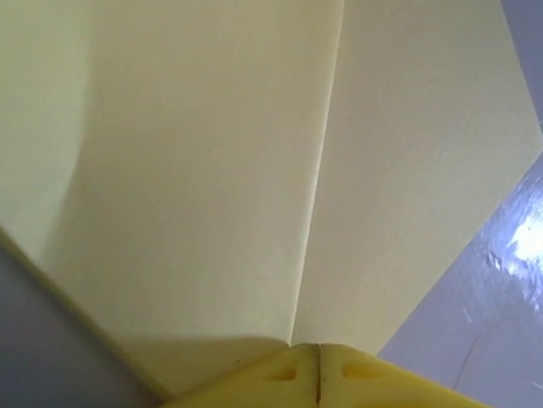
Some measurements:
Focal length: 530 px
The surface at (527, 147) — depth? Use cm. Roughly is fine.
Depth: 12 cm.
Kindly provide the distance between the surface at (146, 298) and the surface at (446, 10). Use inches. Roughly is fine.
Somewhere around 3 in.
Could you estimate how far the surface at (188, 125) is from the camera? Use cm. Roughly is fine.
Roughly 8 cm.
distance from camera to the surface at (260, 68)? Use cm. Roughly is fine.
8 cm or so.
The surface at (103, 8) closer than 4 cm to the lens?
no
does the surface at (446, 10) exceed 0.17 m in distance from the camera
no
